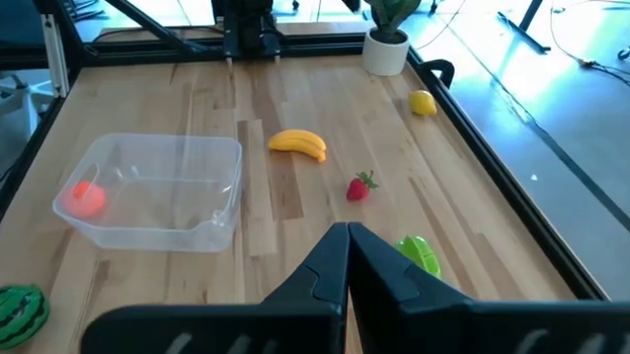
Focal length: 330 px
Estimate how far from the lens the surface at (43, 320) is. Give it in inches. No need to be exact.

~13 inches

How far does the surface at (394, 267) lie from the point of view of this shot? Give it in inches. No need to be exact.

~3 inches

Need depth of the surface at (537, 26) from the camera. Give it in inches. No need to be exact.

~117 inches

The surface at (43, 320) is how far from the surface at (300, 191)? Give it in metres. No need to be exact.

~0.33 metres

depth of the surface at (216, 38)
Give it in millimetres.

~757 millimetres

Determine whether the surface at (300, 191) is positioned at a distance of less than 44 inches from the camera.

yes

